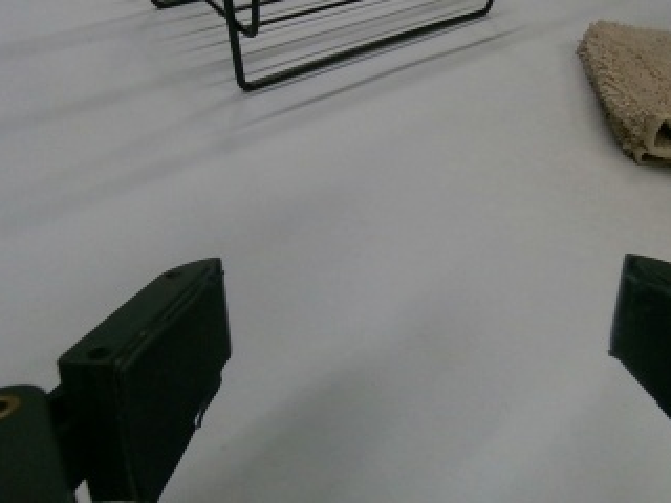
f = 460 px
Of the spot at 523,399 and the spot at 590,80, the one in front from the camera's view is the spot at 523,399.
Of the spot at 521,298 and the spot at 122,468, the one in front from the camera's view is the spot at 122,468.
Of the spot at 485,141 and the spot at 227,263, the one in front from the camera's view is the spot at 227,263.
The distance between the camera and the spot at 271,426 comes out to 137 mm.
